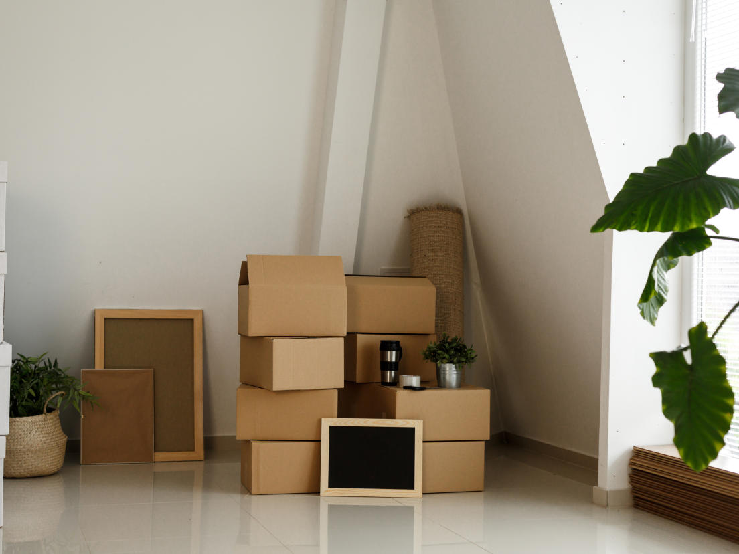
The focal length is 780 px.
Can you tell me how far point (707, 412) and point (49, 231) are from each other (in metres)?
3.16

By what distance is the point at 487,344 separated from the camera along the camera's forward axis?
4.64 metres

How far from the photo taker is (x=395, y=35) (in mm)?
3919

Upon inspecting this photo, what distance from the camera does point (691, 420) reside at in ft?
6.19

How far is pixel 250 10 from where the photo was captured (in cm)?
379

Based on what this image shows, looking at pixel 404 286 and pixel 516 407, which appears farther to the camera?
pixel 516 407

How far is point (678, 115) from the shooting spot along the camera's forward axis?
3.24 metres

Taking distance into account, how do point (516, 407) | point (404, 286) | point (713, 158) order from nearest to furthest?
1. point (713, 158)
2. point (404, 286)
3. point (516, 407)

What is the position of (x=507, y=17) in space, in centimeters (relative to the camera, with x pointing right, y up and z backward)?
(58, 110, -330)

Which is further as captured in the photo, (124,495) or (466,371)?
(466,371)

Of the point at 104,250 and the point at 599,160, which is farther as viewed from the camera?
the point at 104,250

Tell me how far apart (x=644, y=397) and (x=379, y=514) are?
1192mm

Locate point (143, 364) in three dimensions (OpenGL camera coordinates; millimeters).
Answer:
(-1216, -474, -4152)

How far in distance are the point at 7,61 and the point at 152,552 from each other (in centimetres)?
236

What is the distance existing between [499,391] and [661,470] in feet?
5.49

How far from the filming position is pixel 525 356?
428 cm

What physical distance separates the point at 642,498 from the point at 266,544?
5.13 feet

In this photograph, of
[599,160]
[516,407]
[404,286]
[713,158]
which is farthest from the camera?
[516,407]

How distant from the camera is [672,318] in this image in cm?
325

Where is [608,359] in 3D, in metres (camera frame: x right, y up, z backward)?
(0.98, -0.34, -3.18)

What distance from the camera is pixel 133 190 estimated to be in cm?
391

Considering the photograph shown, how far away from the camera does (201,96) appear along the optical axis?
3.85 m

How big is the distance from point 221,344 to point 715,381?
2917 millimetres
